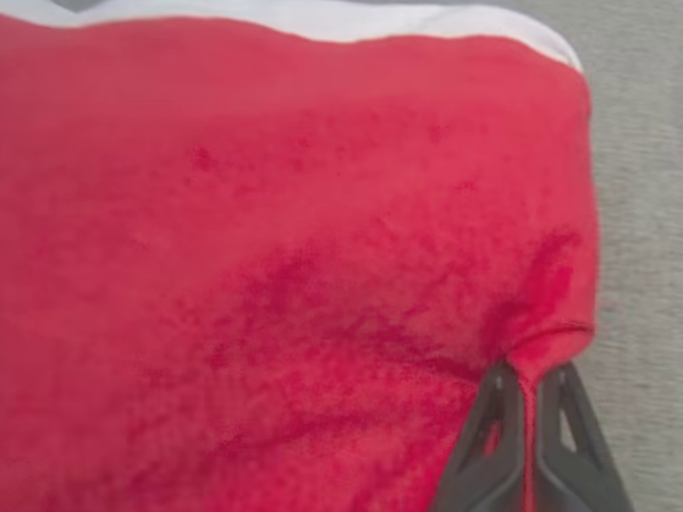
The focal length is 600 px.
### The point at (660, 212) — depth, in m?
0.146

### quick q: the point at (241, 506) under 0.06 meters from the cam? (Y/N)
N

